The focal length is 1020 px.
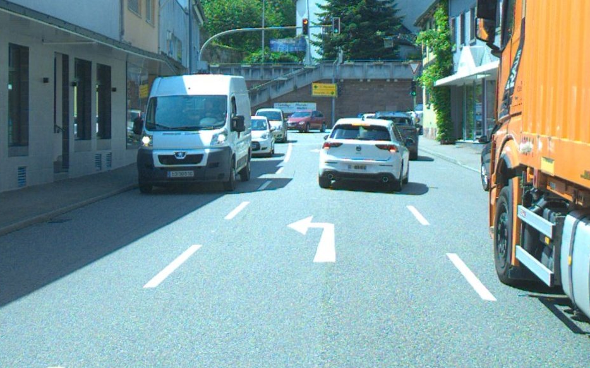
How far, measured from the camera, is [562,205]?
9.17 meters

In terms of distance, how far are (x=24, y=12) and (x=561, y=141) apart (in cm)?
1175

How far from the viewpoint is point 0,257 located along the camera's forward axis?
11.9 meters

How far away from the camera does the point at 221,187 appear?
2273cm

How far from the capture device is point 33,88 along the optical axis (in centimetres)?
2116

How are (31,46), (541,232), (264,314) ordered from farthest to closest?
(31,46) > (541,232) > (264,314)

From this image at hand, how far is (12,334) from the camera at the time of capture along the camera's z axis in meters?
7.42

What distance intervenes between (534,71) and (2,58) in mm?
13183

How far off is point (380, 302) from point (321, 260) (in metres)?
2.33

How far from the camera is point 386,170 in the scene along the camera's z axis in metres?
20.8

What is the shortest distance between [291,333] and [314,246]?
493 centimetres

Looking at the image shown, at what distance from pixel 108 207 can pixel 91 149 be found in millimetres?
7631

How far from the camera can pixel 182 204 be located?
18.3m

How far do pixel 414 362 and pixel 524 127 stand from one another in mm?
3373

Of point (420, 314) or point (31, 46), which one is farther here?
point (31, 46)

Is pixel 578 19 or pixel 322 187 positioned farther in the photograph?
pixel 322 187

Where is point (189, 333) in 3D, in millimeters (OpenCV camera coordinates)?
(-763, 1025, 7372)

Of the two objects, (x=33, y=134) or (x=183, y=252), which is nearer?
(x=183, y=252)

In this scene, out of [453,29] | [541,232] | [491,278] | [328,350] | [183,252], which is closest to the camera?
[328,350]

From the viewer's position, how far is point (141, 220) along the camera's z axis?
15809mm

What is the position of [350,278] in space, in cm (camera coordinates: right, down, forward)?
(51, 84, 973)

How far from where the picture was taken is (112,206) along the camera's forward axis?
18.3 metres

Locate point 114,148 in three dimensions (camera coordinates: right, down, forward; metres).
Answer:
(-4.94, -0.93, 27.62)
